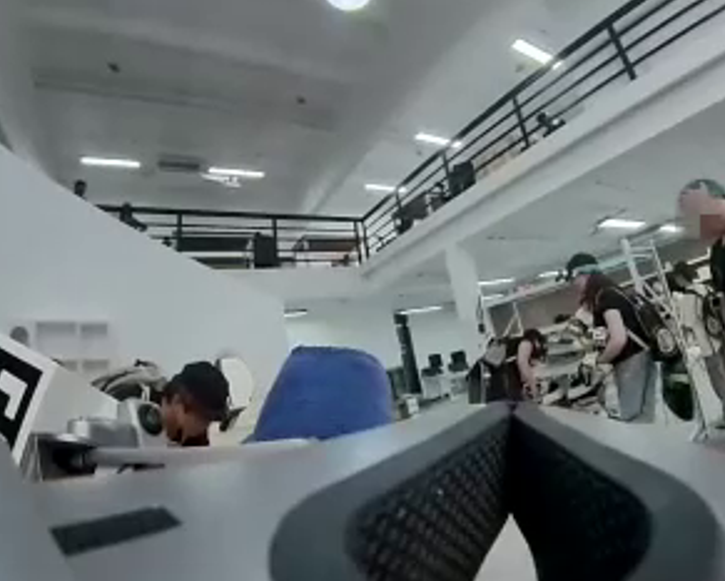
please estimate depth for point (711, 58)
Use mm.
It's about 1444 mm away.

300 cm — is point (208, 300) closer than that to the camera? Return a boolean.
false

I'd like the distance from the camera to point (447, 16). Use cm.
Roughly 415.1 cm.

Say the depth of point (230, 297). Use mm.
Depth: 4196 mm.

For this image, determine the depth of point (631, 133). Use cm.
Depth: 218.4 cm.

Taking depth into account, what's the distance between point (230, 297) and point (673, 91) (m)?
4.517 m

